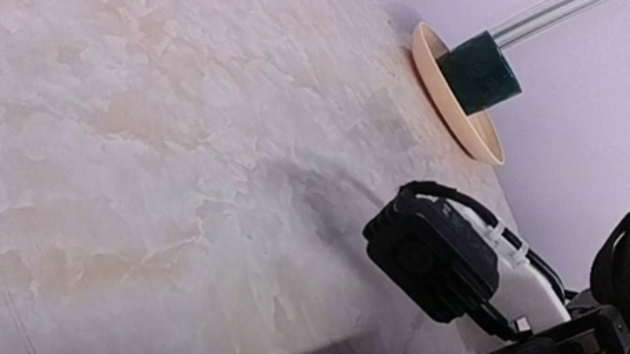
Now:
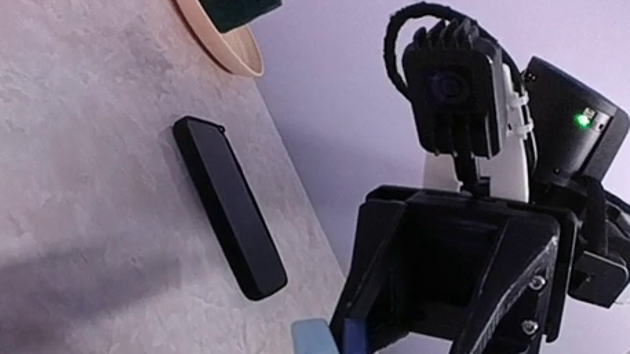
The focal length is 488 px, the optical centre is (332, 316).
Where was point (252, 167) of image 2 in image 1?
hidden
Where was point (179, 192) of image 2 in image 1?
hidden
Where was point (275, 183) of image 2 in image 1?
hidden
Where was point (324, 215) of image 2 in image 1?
hidden
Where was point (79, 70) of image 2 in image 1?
[366, 170]
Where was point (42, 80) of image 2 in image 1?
[339, 183]
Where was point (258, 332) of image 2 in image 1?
out of view
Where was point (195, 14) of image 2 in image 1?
[444, 100]
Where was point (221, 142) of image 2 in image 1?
hidden
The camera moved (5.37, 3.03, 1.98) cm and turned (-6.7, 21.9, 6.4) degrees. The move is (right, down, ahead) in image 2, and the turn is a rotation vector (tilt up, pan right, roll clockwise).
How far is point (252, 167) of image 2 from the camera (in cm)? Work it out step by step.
Same point in image 1: hidden, so can't triangulate
Estimated depth ≈ 47.5 cm
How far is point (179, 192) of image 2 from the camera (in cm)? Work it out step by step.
Same point in image 1: hidden, so can't triangulate
Estimated depth ≈ 30.9 cm
